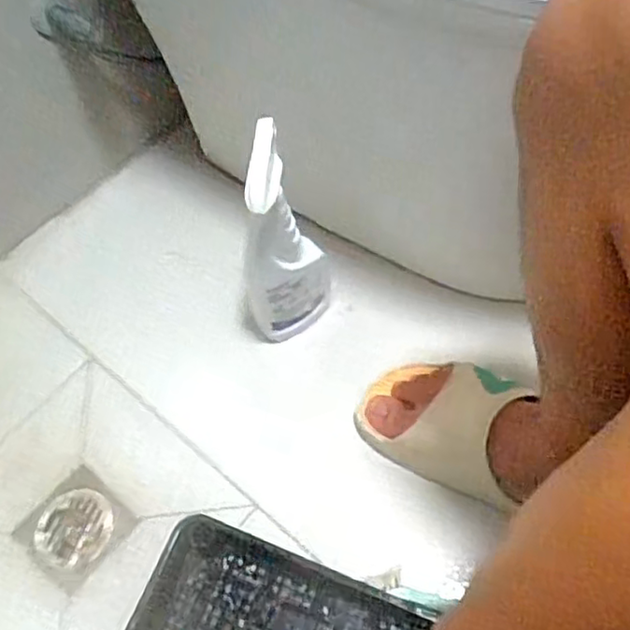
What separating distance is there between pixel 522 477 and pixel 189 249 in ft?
1.62

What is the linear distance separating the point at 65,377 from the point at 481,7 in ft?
1.95

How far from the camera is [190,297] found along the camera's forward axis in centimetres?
82.6

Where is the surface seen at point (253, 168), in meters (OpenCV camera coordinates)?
(-0.054, -0.130, 0.590)

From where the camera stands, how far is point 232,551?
1.966ft

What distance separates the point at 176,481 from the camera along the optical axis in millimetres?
710

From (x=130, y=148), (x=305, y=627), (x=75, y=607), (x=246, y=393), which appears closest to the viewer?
(x=305, y=627)

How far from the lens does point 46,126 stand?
0.82 m

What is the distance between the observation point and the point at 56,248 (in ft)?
2.82

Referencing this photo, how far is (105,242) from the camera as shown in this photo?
33.76 inches

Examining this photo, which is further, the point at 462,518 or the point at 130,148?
the point at 130,148

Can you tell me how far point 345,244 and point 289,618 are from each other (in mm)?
447

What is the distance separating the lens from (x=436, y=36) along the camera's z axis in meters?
0.47

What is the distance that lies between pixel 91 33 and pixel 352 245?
389 millimetres

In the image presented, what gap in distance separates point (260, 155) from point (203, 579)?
1.253ft

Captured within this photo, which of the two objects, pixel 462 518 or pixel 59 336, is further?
pixel 59 336

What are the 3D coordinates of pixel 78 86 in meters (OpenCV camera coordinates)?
(-0.285, -0.275, 0.801)

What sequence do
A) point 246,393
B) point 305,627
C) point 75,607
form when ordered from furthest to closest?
point 246,393 > point 75,607 > point 305,627

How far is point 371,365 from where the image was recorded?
2.571ft

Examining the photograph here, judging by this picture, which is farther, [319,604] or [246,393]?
[246,393]

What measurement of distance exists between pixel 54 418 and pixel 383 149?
473 millimetres

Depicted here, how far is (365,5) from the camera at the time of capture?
0.48 metres

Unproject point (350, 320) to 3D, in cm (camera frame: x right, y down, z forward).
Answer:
(4.3, 0.6, 79.6)
